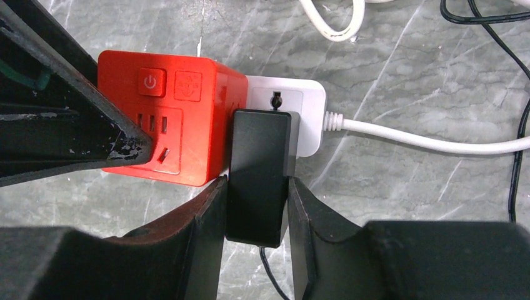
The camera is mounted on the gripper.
From this camera angle, which side of the plug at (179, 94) should you avoid searching to find the black adapter: left or right?
left

Numbering them 1 and 2 from the left in this photo, which gets number 1, the plug or the black adapter?
the plug

